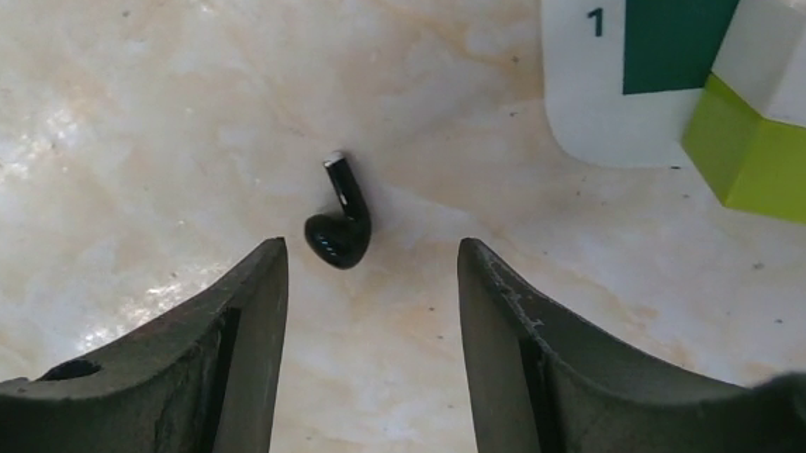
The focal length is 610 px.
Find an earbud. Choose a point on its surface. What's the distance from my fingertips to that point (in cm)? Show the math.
Where the fingertips would meet: at (373, 250), depth ~ 14.9 cm
Earbud: at (338, 231), depth ~ 16.8 cm
Forward = object depth - fingertip depth = 16.8 - 14.9 = 1.9 cm
Right of the fingertips ~ -1.0 cm
Down from the fingertips ~ -0.2 cm
Distance = sqrt(forward**2 + right**2 + down**2) = sqrt(1.9**2 + (-1.0)**2 + (-0.2)**2) = 2.2 cm
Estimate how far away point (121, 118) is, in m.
0.172
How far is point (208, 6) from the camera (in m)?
0.154
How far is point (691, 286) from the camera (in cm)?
16.6
